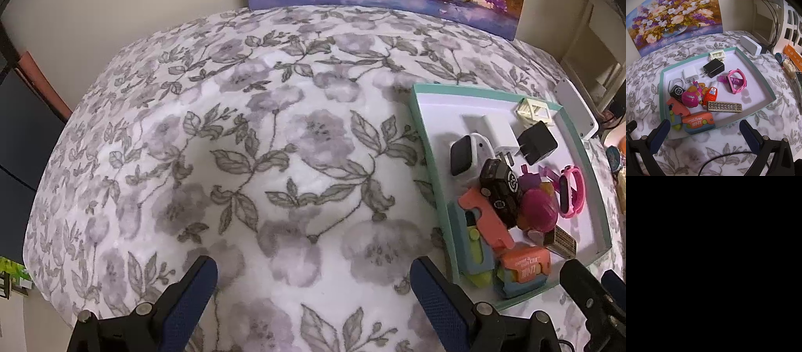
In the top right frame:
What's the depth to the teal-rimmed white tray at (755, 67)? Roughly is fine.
The teal-rimmed white tray at (755, 67) appears at a camera distance of 204 mm.
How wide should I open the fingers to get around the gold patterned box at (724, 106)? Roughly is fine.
The physical width of the gold patterned box at (724, 106) comes out to 22 mm.
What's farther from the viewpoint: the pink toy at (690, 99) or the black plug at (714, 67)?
Of the pink toy at (690, 99) and the black plug at (714, 67), the one sitting further away is the black plug.
